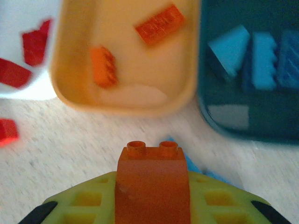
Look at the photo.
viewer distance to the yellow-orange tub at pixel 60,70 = 21.3cm
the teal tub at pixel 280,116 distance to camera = 22.6cm
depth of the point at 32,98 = 26.3cm
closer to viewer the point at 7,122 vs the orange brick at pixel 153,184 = the orange brick at pixel 153,184
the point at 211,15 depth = 25.4cm
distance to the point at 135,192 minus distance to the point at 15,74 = -17.6cm
